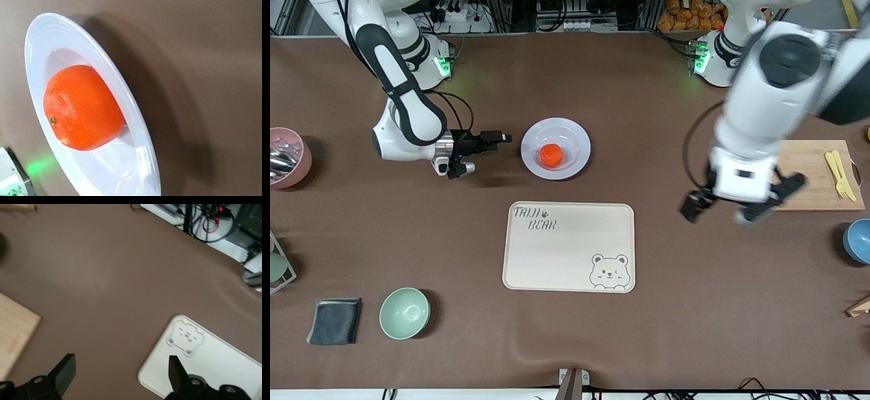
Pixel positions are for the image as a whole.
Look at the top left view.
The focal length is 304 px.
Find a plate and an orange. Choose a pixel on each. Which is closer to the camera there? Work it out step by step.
Plate: pixel (126, 194), depth ≈ 29.1 cm
Orange: pixel (82, 106), depth ≈ 23.9 cm
Comparison: 23.9 < 29.1
Closer to the camera: orange
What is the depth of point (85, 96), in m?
0.24
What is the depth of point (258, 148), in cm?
17.5
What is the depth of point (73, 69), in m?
0.25
